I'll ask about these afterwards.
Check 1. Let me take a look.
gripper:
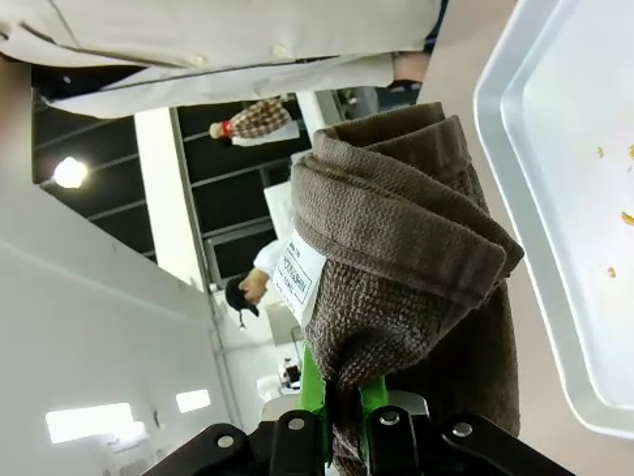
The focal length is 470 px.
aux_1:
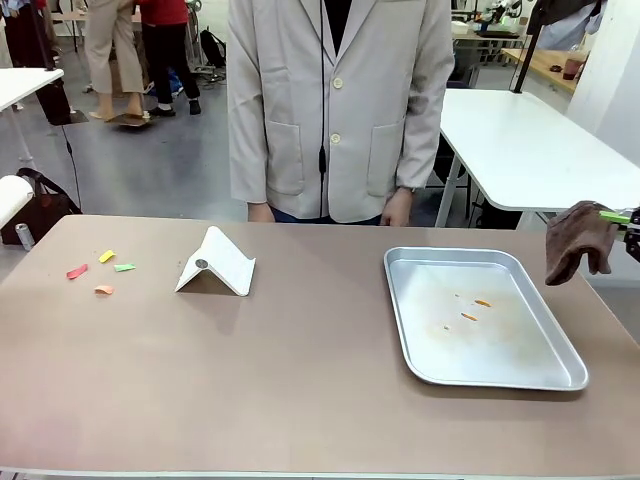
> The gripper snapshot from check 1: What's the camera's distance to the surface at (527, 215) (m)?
0.443 m
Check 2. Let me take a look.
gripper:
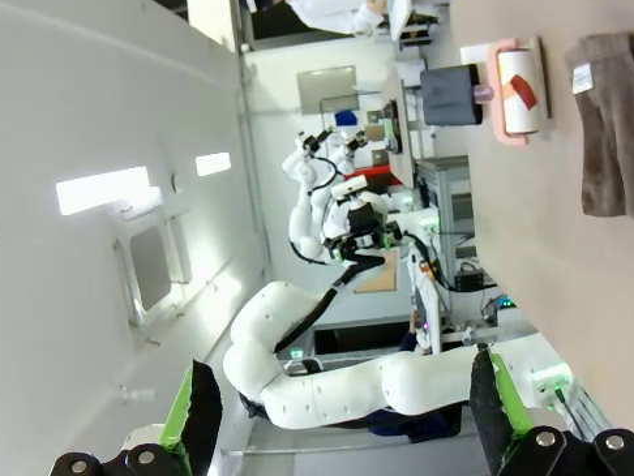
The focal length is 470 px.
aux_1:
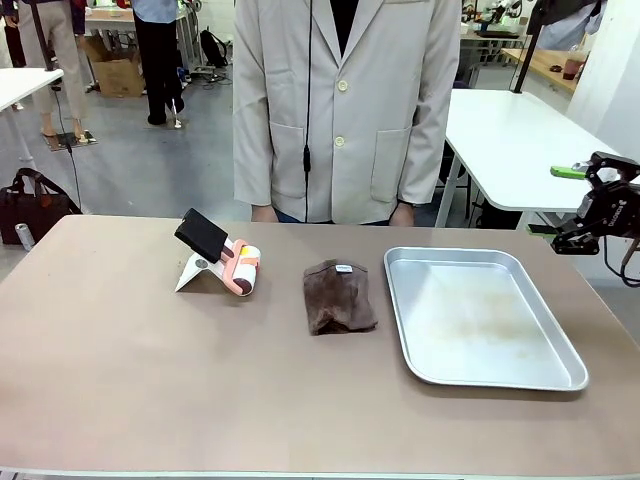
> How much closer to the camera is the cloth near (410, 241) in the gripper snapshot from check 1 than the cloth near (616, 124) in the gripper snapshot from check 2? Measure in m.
0.230 m
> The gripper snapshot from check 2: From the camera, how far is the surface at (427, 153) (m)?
3.156 m
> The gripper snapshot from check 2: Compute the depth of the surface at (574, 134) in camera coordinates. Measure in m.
0.483 m
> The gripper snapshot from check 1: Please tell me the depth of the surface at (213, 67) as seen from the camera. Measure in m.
0.612 m
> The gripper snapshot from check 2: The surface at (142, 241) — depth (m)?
3.041 m
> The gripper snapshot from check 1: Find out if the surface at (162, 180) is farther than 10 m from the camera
no
